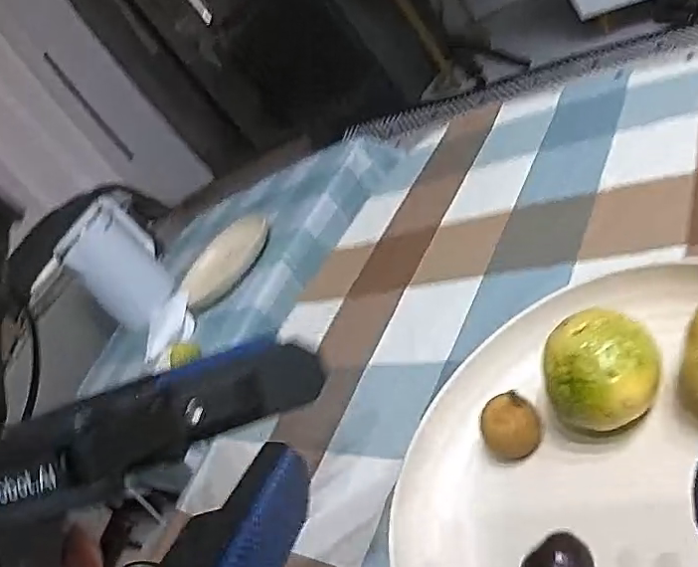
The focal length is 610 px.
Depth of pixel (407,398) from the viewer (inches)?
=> 13.9
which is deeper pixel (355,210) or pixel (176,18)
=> pixel (176,18)
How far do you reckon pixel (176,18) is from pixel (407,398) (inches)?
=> 106.2
